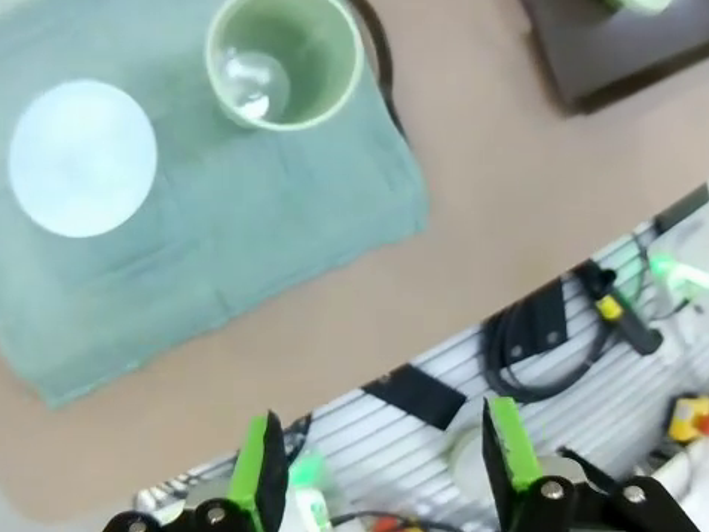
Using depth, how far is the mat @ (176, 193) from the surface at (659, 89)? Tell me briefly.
Around 22.7 in.
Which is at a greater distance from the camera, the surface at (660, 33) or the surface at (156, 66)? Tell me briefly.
The surface at (660, 33) is the farther one.
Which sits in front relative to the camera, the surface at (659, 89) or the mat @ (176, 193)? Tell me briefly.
It looks like the mat @ (176, 193) is nearer.
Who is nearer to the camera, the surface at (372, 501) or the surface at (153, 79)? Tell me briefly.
the surface at (153, 79)
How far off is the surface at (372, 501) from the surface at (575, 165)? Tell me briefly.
~21.5 in
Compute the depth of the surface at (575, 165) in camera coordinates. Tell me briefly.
Close to 22.2 in.
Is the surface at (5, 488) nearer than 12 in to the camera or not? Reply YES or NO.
NO
